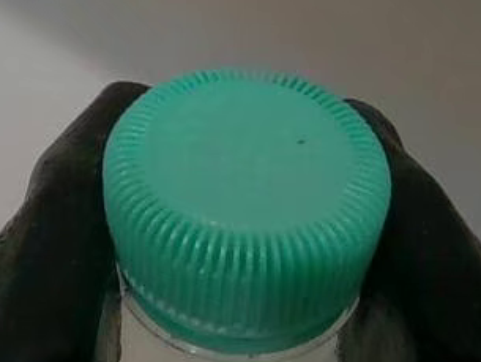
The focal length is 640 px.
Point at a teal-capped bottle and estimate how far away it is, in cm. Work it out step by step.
Position in the image: (249, 182)
Edges: (122, 284), (360, 284)
Apparent size = 360 - 122 = 238 px
Physical size ~ 2.5 cm
Depth = focal length * physical size / apparent size = 640 * 2.5 / 238 = 6.7 cm
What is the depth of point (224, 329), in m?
0.07
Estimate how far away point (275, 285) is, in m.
0.06
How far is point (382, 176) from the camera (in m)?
0.07
